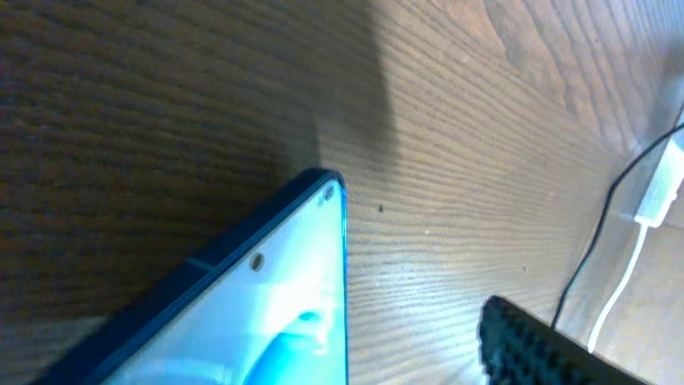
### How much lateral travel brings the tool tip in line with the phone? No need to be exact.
Left: 2 centimetres.

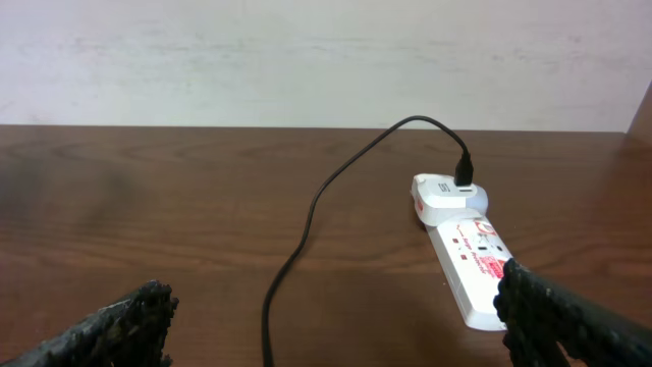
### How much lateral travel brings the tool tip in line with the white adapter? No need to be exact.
Right: 14 centimetres.

